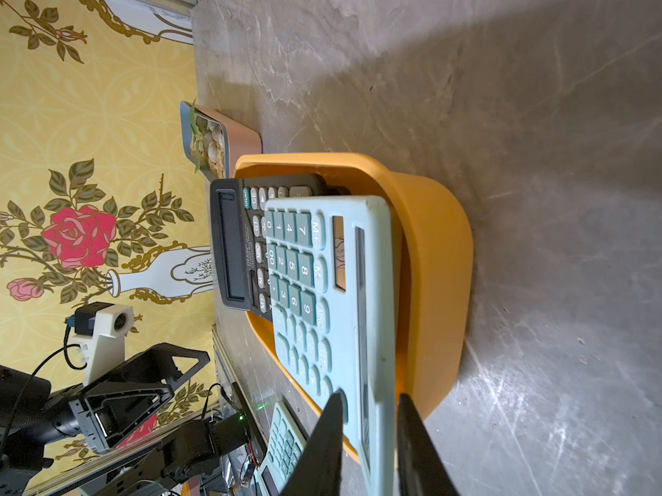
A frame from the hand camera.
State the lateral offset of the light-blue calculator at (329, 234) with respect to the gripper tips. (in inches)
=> left: 0.7 inches
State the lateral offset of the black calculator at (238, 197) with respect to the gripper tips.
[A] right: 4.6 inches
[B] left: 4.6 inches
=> B
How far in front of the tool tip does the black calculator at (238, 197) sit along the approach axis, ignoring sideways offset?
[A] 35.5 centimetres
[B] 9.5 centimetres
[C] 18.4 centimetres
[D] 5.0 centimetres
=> C
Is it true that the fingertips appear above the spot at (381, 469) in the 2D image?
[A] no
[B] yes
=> B
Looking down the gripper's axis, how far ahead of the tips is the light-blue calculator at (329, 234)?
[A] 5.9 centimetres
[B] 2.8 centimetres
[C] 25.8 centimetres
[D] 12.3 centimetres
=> A
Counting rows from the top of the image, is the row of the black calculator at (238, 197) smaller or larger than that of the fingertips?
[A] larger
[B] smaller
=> B
